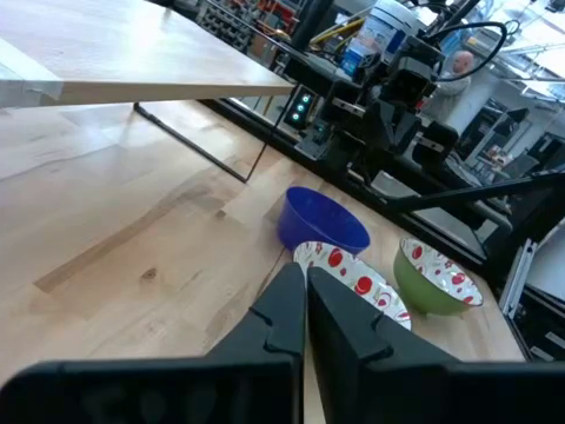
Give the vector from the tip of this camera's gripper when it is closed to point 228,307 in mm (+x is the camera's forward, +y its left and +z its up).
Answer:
(172, 48, -51)

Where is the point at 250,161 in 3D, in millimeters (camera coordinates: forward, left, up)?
(507, 43, 66)

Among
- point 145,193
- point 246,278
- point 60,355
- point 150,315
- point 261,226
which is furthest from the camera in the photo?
point 261,226

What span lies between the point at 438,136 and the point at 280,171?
238 millimetres

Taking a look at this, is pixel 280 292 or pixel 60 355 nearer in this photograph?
pixel 280 292

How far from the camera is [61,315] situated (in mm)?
216

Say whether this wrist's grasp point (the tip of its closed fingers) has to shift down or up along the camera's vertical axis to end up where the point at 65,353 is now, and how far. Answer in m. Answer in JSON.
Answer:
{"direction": "down", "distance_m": 0.056}

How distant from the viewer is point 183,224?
33.7cm

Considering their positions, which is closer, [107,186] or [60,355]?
[60,355]

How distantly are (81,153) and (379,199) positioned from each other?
0.443 m

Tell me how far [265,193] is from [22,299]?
0.283 m

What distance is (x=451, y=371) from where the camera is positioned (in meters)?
0.037

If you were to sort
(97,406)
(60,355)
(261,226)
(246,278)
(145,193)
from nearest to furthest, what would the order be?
(97,406), (60,355), (246,278), (145,193), (261,226)

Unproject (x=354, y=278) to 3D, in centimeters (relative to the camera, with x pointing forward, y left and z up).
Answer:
(35.1, -6.6, -6.1)

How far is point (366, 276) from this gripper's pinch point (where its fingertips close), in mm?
258

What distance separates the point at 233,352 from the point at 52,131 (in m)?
0.378

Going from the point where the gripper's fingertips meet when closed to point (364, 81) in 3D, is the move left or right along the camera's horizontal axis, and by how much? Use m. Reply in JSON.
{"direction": "right", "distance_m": 0.105}

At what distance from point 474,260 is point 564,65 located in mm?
3523

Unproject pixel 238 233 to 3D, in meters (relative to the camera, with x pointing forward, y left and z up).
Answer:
(0.364, 0.042, -0.021)

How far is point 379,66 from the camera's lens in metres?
0.528

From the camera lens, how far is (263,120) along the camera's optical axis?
25.52 inches

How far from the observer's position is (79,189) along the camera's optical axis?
12.22 inches

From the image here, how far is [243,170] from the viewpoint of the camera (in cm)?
47.8

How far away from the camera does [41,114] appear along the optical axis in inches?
14.56

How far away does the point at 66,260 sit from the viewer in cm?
24.8

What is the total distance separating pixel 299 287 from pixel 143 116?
44.0 cm

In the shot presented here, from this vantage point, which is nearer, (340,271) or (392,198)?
(340,271)
